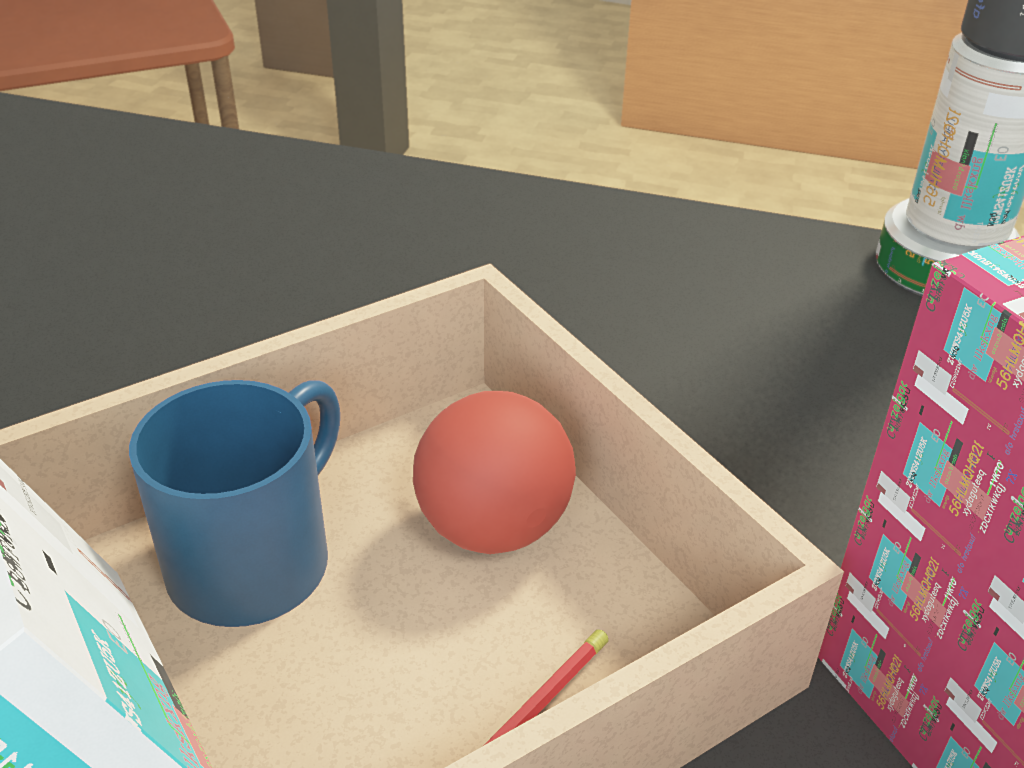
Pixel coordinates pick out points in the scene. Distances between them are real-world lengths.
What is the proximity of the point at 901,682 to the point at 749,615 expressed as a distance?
78 millimetres

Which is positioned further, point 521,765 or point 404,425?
point 404,425

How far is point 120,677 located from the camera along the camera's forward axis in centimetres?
34.5

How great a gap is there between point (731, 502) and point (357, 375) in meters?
0.214

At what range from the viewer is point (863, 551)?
439mm

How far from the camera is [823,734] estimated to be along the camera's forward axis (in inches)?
18.14

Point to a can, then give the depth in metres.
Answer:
(972, 152), 0.653 metres

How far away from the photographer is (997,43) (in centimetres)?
61.6

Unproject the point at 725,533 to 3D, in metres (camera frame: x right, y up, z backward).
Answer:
(0.092, -0.064, -0.475)

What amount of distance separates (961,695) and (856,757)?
6.3cm

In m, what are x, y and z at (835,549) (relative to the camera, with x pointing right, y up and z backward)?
(0.159, -0.081, -0.542)

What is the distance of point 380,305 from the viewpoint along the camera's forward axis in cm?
56.8

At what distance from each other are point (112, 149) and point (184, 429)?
435 millimetres

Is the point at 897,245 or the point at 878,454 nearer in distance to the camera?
the point at 878,454

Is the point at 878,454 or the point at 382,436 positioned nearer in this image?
the point at 878,454

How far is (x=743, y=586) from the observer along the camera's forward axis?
1.564 feet

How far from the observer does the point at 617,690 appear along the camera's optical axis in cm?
38.7

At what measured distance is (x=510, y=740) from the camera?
371 mm
